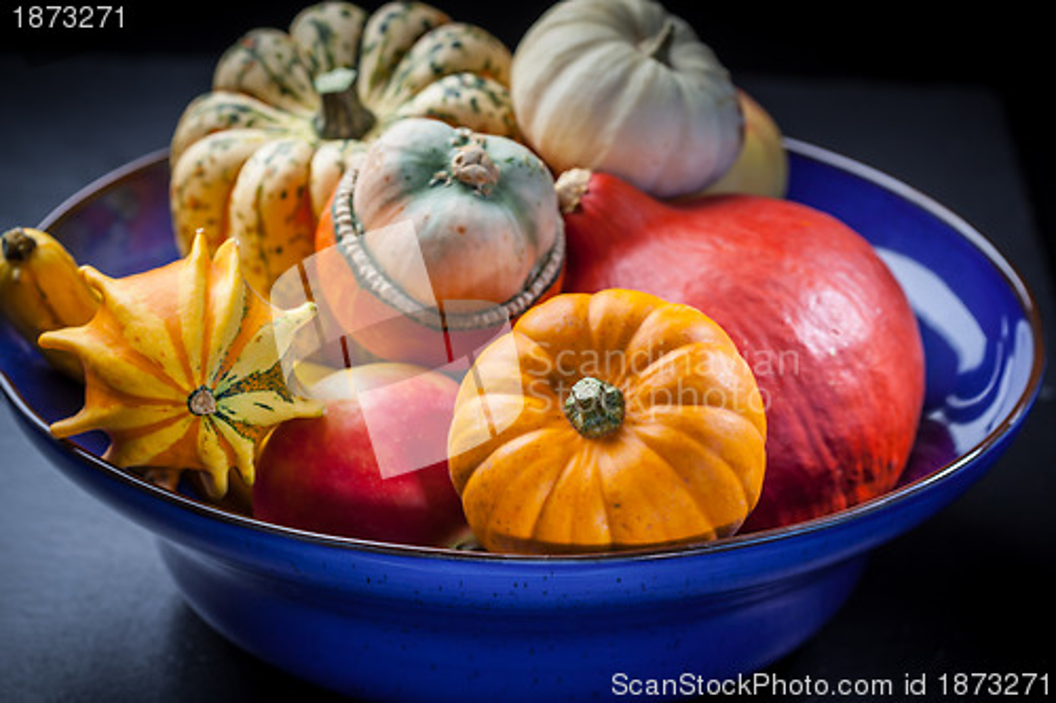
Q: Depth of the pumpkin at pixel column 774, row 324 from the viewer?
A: approx. 0.589 metres
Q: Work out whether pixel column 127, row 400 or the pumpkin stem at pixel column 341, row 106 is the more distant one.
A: the pumpkin stem at pixel column 341, row 106
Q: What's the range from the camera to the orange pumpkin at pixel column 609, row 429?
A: approx. 0.519 metres
